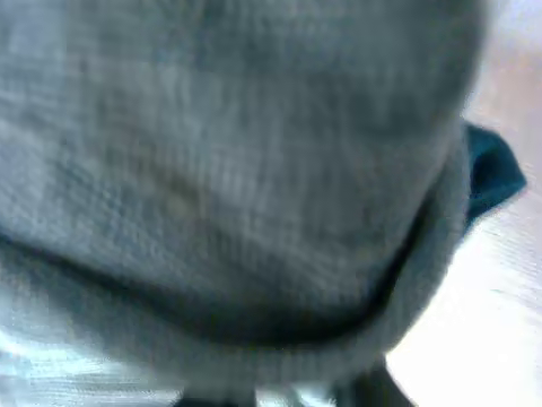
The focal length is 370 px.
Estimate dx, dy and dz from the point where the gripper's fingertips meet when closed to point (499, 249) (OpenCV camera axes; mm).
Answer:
(116, -11, 90)

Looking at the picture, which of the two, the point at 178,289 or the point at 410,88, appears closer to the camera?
the point at 178,289

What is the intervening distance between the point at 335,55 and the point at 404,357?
18.8 centimetres

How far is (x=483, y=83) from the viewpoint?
149 mm

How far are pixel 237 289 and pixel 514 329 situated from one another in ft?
0.655

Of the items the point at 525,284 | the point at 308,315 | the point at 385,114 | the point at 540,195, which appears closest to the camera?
the point at 308,315

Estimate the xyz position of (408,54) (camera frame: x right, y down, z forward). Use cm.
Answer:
(5.4, -5.8, 14.1)

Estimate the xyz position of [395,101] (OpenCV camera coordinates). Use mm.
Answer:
(49, -40, 143)

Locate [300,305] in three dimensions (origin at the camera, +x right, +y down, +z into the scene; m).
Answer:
(0.007, 0.025, 0.088)

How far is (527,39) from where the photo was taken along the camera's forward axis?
140 mm

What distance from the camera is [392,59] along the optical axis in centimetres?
14.1

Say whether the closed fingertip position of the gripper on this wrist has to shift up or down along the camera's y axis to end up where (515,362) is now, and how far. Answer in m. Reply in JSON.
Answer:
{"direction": "down", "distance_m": 0.064}

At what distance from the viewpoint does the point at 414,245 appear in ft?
0.317

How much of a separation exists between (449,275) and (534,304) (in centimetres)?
5.3

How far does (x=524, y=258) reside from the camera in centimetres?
18.6

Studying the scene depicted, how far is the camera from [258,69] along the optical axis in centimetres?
14.2

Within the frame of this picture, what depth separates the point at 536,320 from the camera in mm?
204

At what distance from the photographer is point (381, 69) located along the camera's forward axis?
0.142m

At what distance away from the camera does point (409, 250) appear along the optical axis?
0.315 ft

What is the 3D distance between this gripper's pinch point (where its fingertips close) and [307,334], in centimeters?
1.0

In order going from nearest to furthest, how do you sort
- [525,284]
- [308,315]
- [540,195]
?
[308,315]
[540,195]
[525,284]

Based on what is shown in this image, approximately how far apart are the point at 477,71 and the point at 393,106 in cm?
4.0

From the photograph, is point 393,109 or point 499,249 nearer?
point 393,109

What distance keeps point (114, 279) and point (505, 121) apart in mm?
164

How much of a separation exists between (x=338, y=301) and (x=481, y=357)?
0.622 feet

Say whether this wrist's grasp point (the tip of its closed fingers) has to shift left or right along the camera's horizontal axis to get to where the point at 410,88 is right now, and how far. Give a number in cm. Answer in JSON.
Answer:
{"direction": "right", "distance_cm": 5.3}

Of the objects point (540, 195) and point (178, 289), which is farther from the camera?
point (540, 195)
